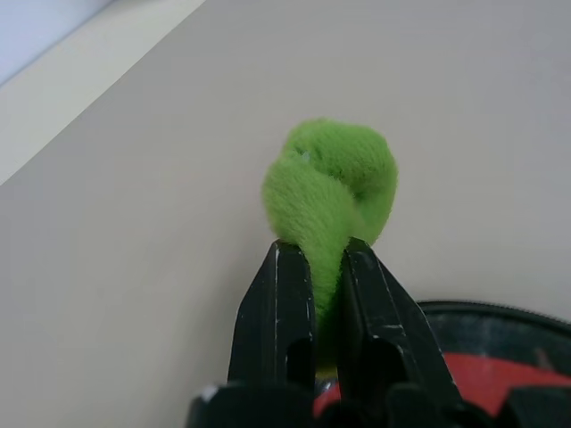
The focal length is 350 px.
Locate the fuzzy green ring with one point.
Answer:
[332,183]

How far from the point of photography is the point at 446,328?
0.142m

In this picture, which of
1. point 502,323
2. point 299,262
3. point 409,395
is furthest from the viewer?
point 502,323

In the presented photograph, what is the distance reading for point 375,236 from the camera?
10.8 centimetres

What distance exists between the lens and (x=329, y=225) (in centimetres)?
8.3

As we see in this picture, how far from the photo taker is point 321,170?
3.78 inches

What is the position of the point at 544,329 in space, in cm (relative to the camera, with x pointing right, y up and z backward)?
(10.3, -4.6, -13.9)

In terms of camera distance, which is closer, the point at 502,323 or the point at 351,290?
the point at 351,290

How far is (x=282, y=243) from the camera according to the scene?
0.274ft

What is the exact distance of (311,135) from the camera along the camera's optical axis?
0.328ft

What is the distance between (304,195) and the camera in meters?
0.087

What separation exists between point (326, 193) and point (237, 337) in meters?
0.041

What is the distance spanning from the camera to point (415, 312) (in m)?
0.069

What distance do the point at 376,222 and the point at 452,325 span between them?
6.9cm

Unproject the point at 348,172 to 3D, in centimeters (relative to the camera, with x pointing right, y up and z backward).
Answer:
(1.7, 1.2, -9.7)

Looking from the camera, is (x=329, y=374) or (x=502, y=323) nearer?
(x=329, y=374)
